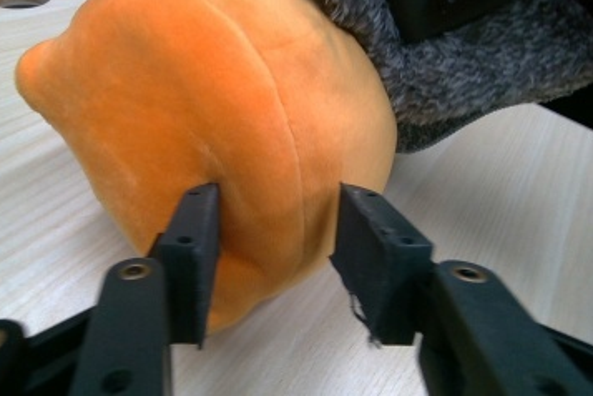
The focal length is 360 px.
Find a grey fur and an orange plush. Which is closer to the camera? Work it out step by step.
Grey fur: at (520, 57), depth ~ 12.3 cm
Orange plush: at (195, 92), depth ~ 8.4 cm
Depths: 8.4 < 12.3
Closer to the camera: orange plush
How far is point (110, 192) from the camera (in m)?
0.108
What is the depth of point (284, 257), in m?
0.097
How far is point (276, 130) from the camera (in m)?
0.085
